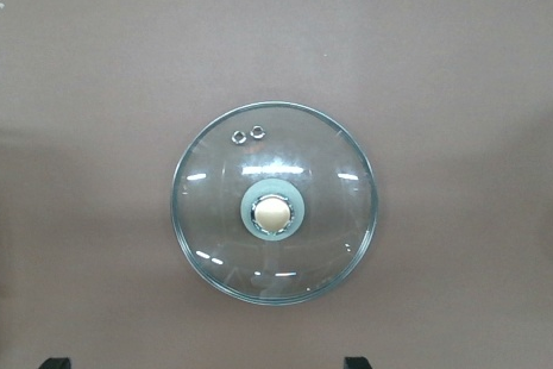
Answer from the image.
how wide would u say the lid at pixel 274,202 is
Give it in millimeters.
239 millimeters
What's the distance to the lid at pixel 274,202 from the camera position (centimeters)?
51.3 centimeters
